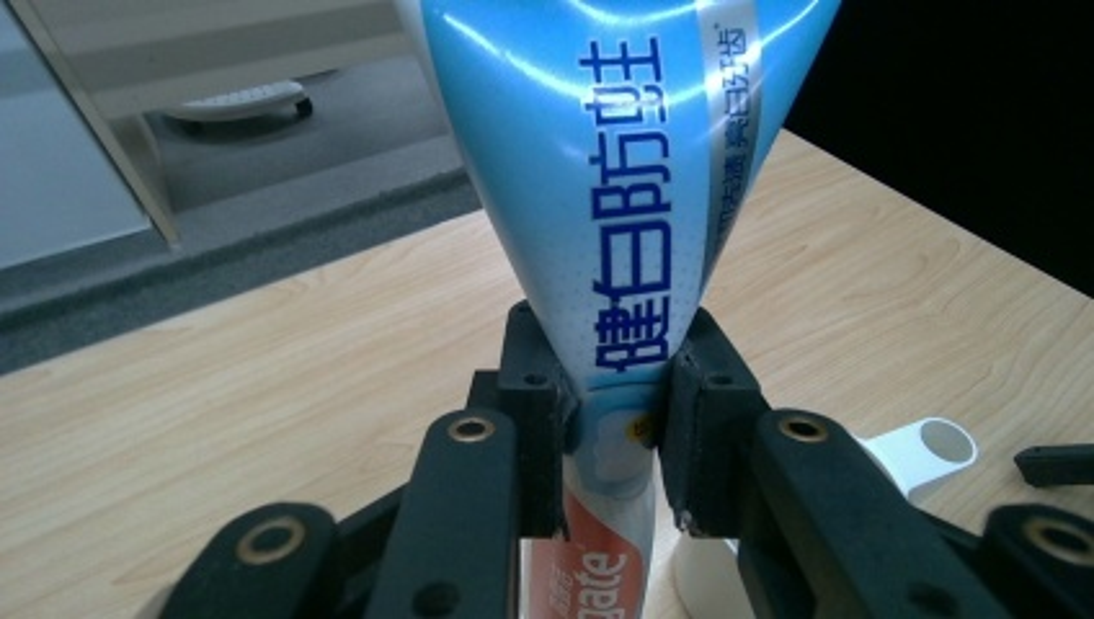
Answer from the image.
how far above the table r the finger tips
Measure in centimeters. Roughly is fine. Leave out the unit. 21
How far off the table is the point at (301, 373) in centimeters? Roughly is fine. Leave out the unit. 0
